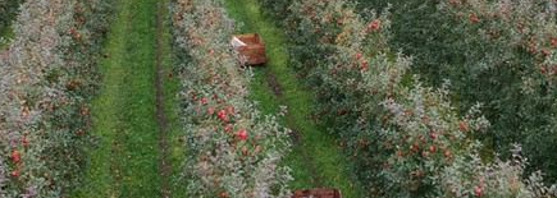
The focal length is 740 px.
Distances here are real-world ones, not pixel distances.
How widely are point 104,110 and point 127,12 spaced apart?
7562 mm

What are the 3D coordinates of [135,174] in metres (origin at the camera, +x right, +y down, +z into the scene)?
(-2.79, 1.48, 14.93)

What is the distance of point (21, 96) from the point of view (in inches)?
459

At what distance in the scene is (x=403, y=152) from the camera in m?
11.2

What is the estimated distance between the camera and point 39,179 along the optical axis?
33.4 feet

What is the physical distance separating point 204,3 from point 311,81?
3.05 m

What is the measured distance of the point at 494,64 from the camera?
1485 cm

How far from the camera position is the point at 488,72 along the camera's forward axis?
50.8ft

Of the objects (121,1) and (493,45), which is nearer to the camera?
(493,45)

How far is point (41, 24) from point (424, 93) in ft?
24.7

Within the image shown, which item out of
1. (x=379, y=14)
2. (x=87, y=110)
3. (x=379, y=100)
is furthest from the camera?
(x=379, y=14)

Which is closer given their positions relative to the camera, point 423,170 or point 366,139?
point 423,170

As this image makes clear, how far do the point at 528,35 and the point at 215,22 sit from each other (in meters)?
6.40

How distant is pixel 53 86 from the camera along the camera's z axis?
13058 millimetres

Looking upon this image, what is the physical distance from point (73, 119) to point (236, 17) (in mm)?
10218

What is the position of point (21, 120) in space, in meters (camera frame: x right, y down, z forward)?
(-3.52, 0.29, 10.61)

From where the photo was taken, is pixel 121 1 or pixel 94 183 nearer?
pixel 94 183

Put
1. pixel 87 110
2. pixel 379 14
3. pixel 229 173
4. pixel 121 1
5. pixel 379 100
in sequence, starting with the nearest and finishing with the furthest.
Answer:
pixel 229 173
pixel 379 100
pixel 87 110
pixel 379 14
pixel 121 1

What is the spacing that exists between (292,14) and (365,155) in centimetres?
682

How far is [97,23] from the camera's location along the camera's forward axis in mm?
19126

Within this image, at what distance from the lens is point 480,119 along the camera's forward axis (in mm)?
11373

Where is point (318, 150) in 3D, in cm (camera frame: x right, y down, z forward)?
(84, 108, 1570)

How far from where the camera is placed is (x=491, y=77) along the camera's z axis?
50.5 ft
